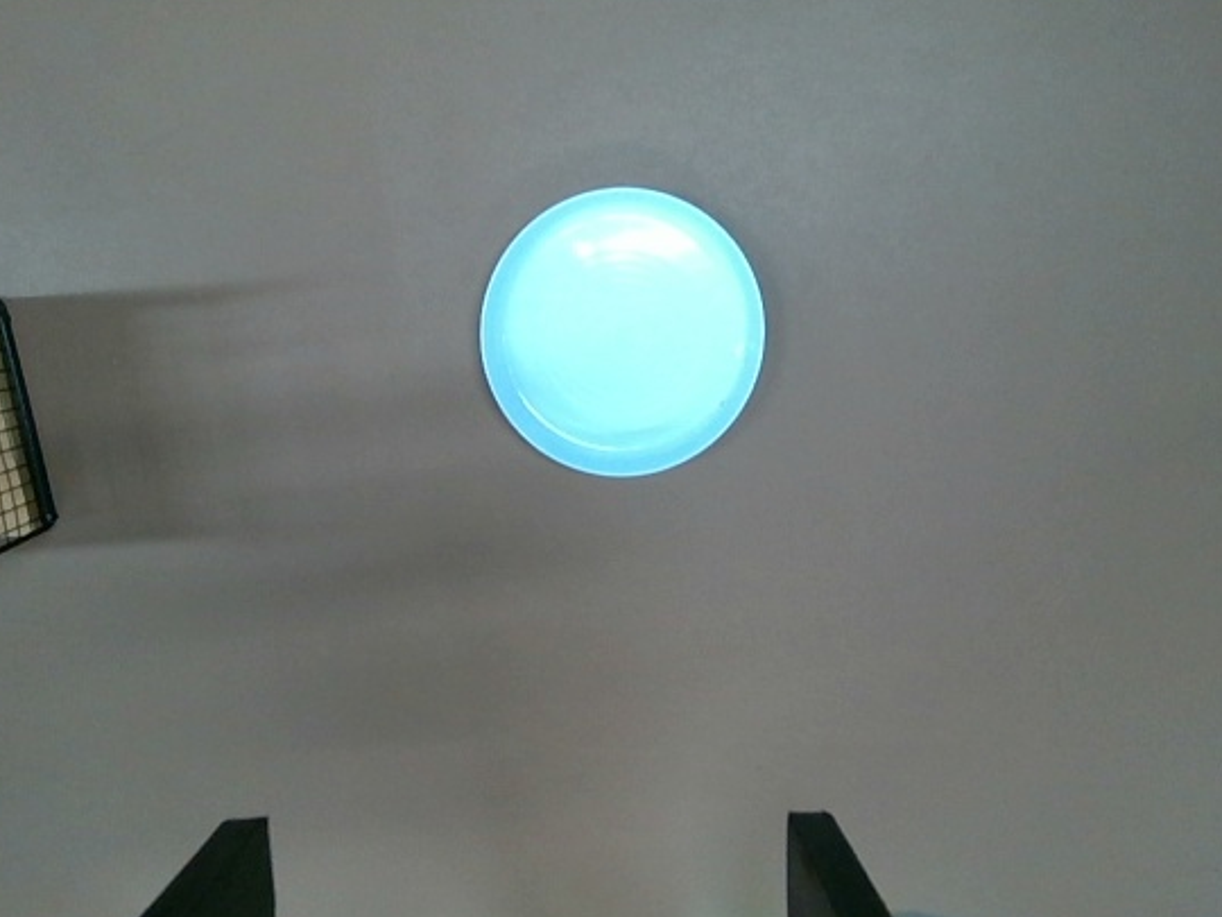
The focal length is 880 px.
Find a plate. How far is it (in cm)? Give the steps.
Location: (623, 300)
Edge pixels: (622, 189), (622, 476)
Span in the image = 476 - 189 = 287 px
Actual span ≈ 18.7 cm
Distance from the camera = focal length · actual span / span in the image = 880 · 18.7 / 287 = 57.3 cm
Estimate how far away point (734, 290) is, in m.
0.572
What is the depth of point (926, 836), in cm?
68.8
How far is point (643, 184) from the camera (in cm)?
56.0
